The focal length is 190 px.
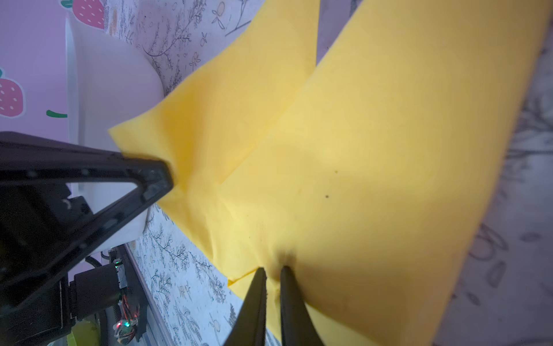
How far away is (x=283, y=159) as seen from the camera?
0.291 ft

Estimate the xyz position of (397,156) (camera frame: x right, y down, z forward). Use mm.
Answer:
(40, -4, 63)

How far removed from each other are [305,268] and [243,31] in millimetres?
123

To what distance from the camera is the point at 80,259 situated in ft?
0.298

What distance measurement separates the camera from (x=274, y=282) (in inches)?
4.02

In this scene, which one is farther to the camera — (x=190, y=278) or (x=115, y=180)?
(x=190, y=278)

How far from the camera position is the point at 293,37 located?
0.275 ft

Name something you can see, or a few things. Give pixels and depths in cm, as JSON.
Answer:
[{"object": "napkin", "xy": [373, 150], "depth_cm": 6.6}]

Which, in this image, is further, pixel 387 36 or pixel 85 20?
pixel 85 20

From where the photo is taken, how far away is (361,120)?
0.221 feet

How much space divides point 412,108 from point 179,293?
0.789 feet

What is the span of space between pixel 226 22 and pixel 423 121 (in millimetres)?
125

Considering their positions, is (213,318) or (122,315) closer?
(213,318)

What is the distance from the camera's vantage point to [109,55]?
6.48 inches

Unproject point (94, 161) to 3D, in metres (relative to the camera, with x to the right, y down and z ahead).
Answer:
(-0.079, -0.003, 0.085)

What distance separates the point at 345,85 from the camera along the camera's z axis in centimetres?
7.0

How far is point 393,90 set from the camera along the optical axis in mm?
61
